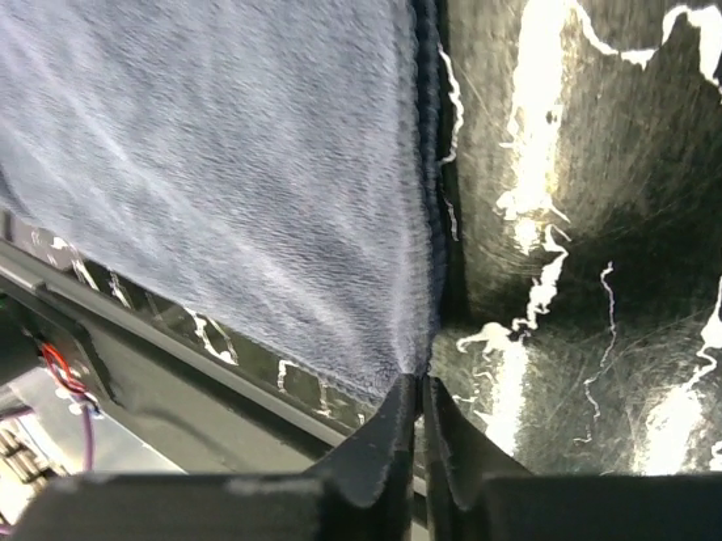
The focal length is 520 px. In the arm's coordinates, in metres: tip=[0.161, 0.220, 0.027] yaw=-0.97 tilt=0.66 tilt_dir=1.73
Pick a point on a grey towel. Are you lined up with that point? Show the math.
Grey towel: pixel (219, 149)
Where the gripper would land, going straight down: (426, 379)
Offset right in the picture ~ -0.084 m
Offset up in the picture ~ 0.053 m
Picture right, in the arm's axes = (cos(yaw), sin(yaw)) = (cos(-0.97), sin(-0.97)) = (0.565, -0.825)
Picture up, in the arm's axes = (-sin(yaw), cos(yaw)) = (0.825, 0.565)
Move = offset right * picture right + offset up * picture up = -0.084 * (0.565, -0.825) + 0.053 * (0.825, 0.565) = (-0.004, 0.099) m
Goal = tip + move = (0.161, 0.220) + (-0.004, 0.099) = (0.157, 0.319) m
Distance to move = sqrt((-0.004)**2 + 0.099**2) = 0.099 m
Lined up (within 0.02 m)? 0.099 >= 0.02, so no
